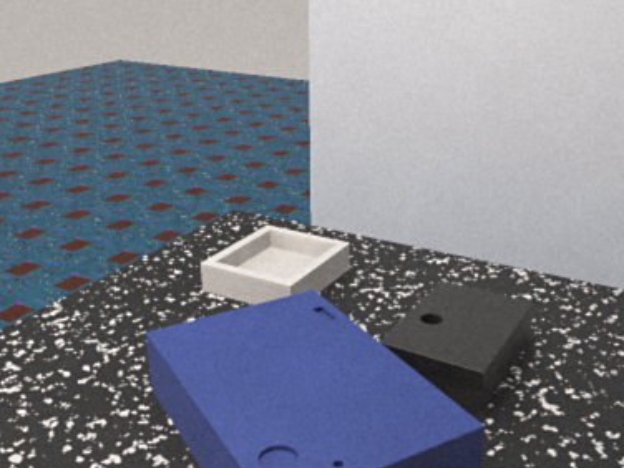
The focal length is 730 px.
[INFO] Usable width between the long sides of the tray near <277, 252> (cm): 7 cm
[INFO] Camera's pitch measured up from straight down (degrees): 68°
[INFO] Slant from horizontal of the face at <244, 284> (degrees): 89°
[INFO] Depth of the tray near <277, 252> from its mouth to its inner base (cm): 2 cm
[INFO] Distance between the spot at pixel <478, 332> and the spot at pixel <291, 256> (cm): 24 cm
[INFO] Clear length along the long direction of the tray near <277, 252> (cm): 9 cm
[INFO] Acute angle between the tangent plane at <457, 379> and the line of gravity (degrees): 0°
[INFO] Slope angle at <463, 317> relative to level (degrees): 0°
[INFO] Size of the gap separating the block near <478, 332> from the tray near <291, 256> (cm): 11 cm
